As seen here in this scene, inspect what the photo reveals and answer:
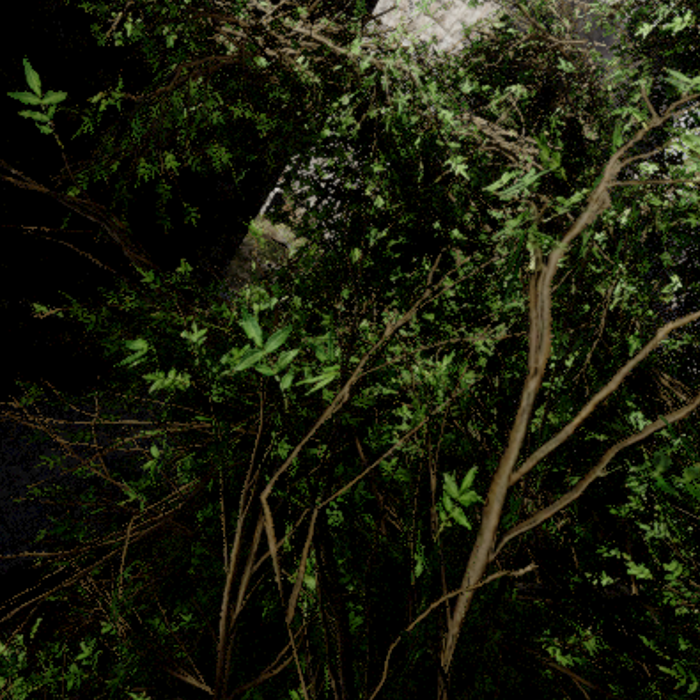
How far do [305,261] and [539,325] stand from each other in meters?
3.17

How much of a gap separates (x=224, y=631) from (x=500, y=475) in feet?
2.29

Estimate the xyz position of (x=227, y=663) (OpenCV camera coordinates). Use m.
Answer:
(-0.29, 0.74, 1.29)

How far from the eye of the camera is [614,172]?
1.32m

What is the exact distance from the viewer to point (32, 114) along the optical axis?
179cm

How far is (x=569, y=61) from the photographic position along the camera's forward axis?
14.7 feet

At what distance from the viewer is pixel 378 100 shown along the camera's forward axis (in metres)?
3.88

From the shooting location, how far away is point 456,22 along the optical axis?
20464mm

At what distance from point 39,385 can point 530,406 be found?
11.2 metres

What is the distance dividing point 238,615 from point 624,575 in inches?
122

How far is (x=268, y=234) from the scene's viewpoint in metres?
21.6

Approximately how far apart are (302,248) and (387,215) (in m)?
0.67

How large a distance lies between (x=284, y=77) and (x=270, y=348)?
2654 mm

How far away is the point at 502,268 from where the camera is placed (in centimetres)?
379

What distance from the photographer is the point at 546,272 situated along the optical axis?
1.09 metres

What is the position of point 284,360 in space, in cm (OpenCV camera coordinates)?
(-13, 2, 108)

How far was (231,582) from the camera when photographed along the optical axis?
1288 mm

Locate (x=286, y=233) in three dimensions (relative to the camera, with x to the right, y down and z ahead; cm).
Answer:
(-260, -458, 2248)
